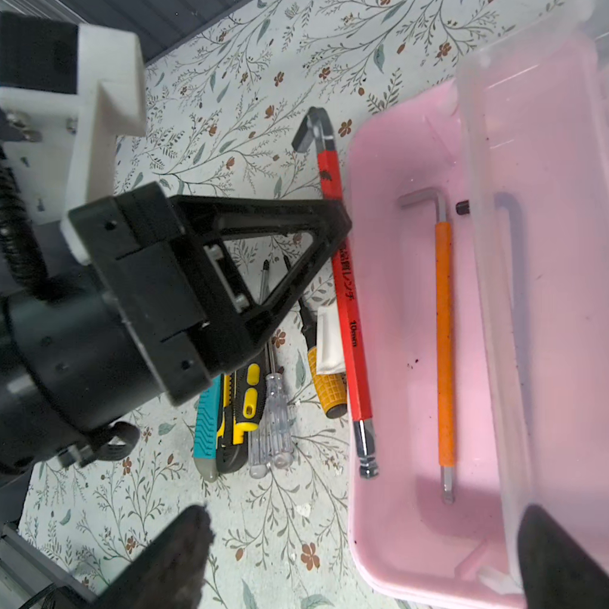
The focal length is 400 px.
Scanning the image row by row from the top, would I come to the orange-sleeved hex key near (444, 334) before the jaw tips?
Yes

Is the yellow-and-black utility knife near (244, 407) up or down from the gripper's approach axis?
Down

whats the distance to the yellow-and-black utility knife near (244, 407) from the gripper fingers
About 10.0 in

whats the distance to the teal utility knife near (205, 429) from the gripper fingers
About 13.0 in

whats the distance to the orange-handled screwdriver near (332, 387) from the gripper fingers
About 8.4 in

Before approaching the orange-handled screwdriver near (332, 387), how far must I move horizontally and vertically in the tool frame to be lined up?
0.8 in left / 4.2 in down

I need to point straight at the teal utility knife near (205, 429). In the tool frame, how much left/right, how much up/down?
5.8 in left / 7.4 in down

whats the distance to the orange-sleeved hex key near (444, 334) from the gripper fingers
About 7.6 in

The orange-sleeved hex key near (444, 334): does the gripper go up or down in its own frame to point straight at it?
Down

